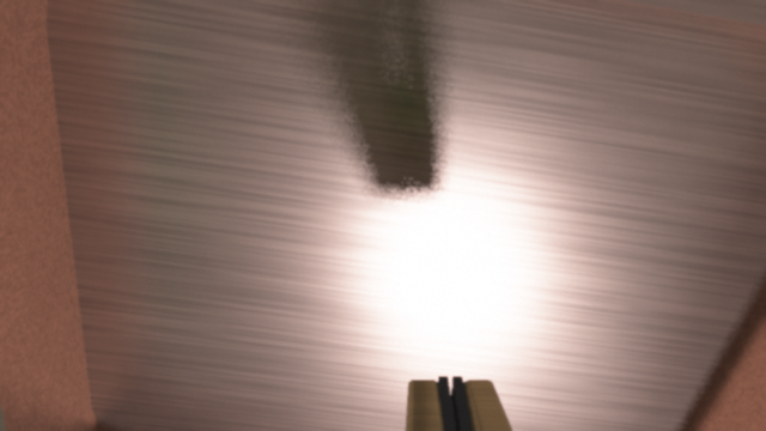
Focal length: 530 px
Looking down the gripper's axis, the fingertips are behind the tray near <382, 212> by 48 millimetres.
Getting the TCP in line with the tray takes 15 millimetres left and 25 millimetres up.
Counting only the direction the gripper points, point <713, 145> is ahead of the jaw tips by 48 millimetres.
